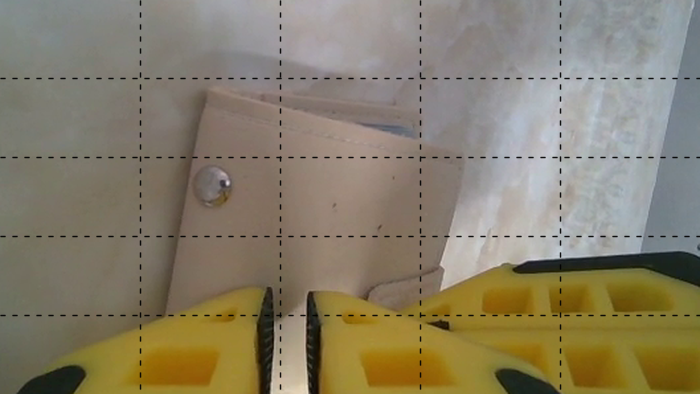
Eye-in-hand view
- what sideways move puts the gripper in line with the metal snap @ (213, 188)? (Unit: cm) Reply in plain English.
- Looks like 1.3 centimeters to the left.
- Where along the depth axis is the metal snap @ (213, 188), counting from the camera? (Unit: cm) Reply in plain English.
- Its depth is about 8.9 centimeters.
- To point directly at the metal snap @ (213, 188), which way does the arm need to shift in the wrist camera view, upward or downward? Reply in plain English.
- Up, in the image.
